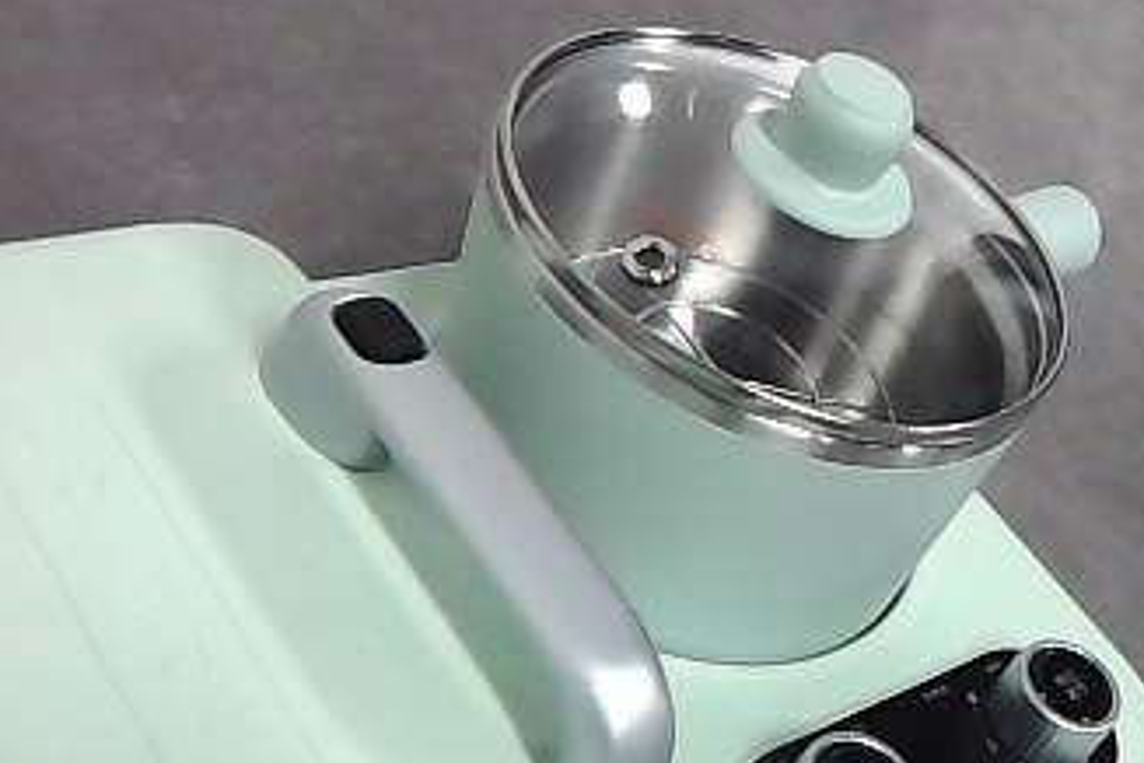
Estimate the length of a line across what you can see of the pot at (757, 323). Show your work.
Real size ~ 14.4 cm
Edge pixels: (482, 173), (975, 487)
Apparent size = sqrt((975 - 482)**2 + (487 - 173)**2) = 585 px
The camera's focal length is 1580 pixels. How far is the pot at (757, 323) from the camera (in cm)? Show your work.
Distance = focal length * real size / apparent size = 1580 * 14.4 / 585 = 38.9 cm
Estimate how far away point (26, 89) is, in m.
0.547
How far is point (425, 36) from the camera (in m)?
0.662
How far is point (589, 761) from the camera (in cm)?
31.7
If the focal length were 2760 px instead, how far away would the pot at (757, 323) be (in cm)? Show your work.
Distance = focal length * real size / apparent size = 2760 * 14.4 / 585 = 67.9 cm
